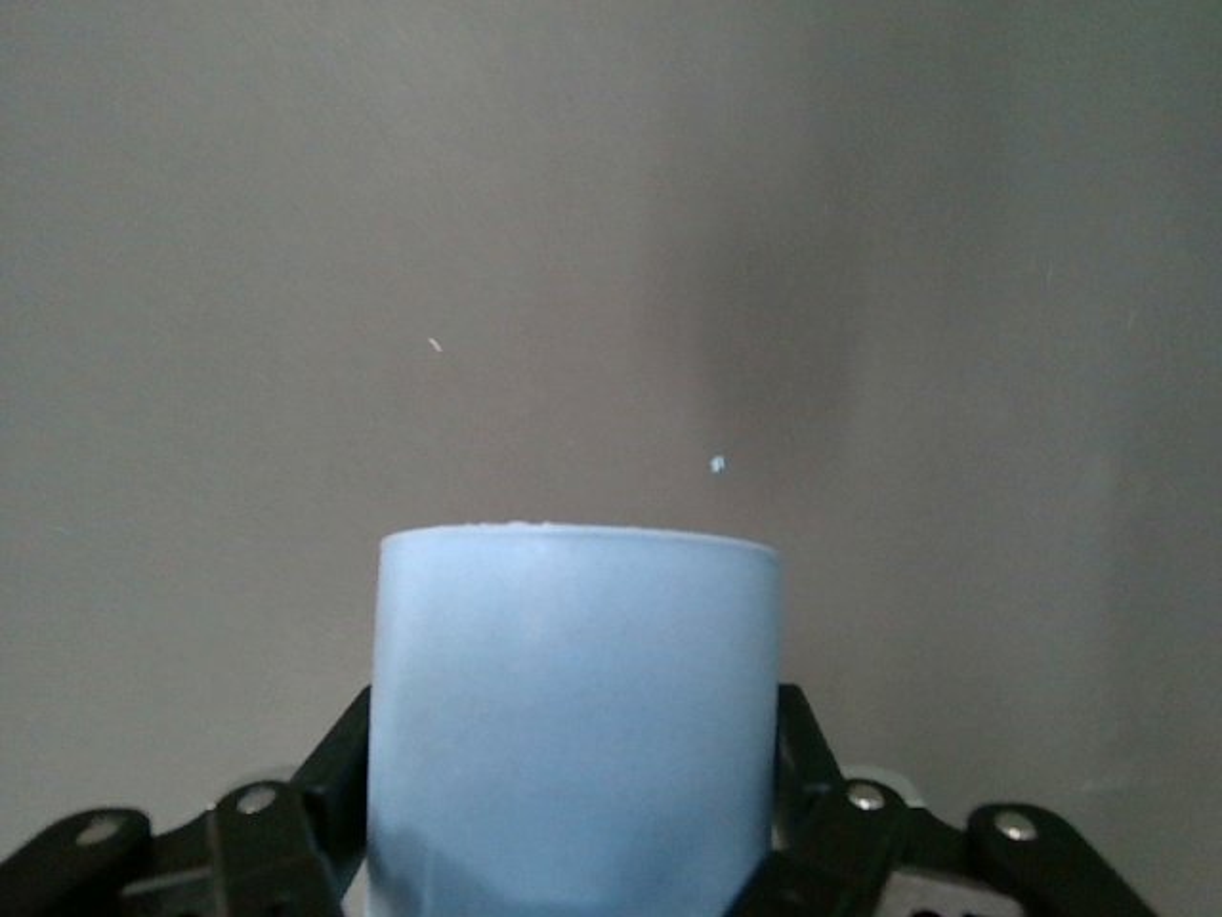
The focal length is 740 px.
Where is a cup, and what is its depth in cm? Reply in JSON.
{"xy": [575, 705], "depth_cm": 10.9}
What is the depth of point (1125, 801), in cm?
38.0
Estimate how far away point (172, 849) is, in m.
0.106
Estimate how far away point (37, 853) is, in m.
0.098
